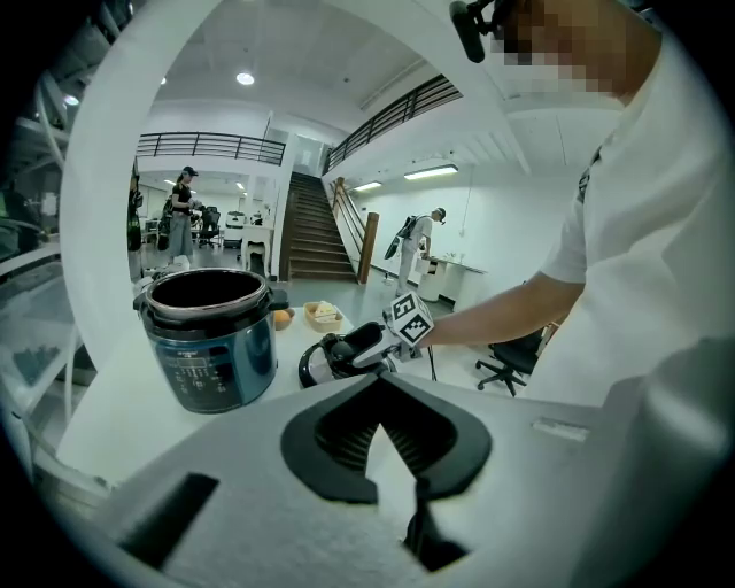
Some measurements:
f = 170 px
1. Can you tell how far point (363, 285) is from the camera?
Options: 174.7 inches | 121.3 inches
121.3 inches
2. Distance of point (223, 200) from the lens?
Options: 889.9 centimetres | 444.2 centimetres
444.2 centimetres
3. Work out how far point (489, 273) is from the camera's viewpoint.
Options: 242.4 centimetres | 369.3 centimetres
242.4 centimetres
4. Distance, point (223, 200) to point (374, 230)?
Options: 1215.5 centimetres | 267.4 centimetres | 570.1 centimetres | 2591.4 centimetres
570.1 centimetres
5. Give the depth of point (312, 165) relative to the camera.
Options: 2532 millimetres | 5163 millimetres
5163 millimetres
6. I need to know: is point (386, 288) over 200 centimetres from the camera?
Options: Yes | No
Yes
